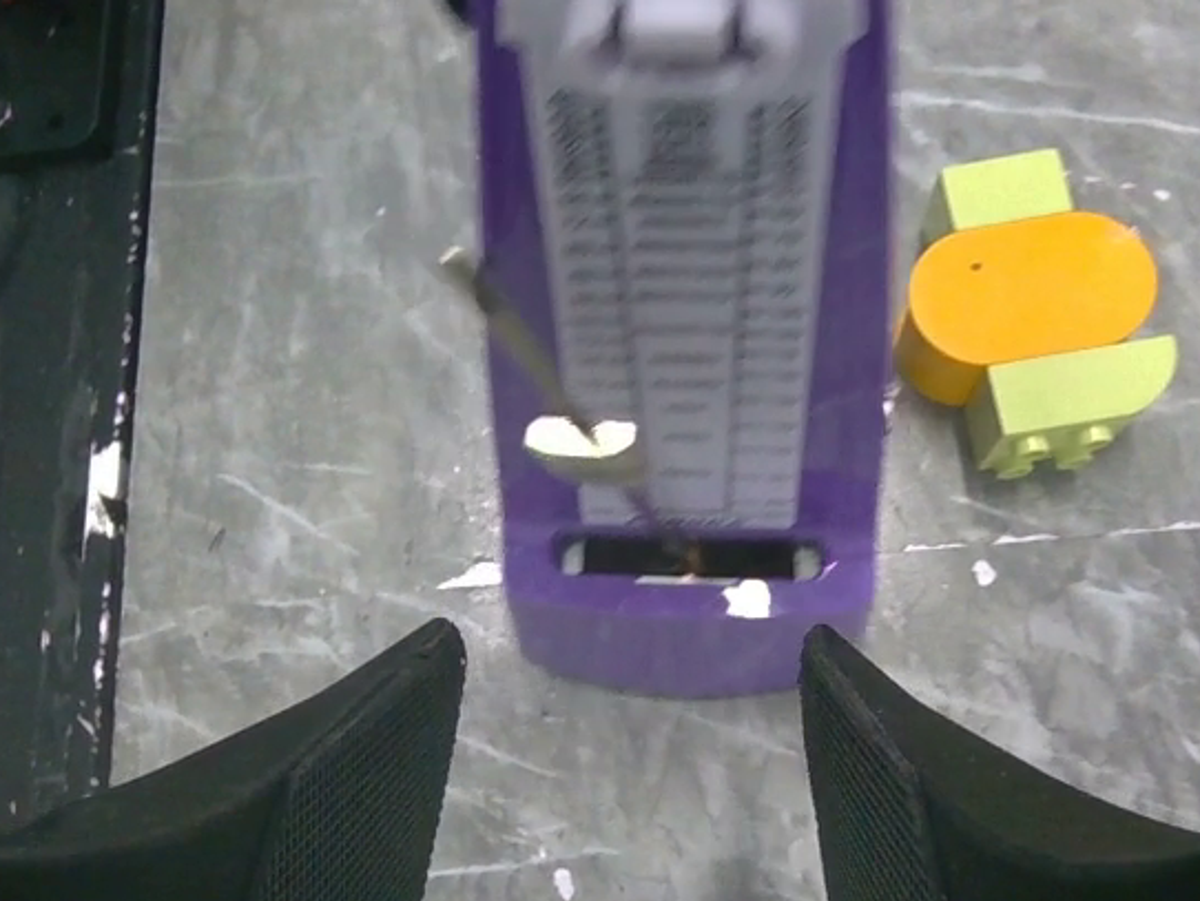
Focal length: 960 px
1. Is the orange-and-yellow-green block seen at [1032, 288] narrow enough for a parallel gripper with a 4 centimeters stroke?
No
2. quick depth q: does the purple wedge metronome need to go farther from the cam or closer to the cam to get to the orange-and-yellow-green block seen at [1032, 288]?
farther
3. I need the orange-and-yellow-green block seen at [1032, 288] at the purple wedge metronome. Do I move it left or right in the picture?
left
